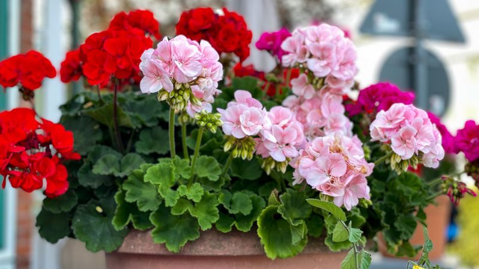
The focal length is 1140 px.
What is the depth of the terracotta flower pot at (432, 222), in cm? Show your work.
Edges: (377, 234), (445, 234)
Actual size ~ 20.1 cm
Size in the image = 445 - 377 = 68 px
Distance from the camera = focal length * actual size / size in the image = 1140 * 20.1 / 68 = 337.0 cm
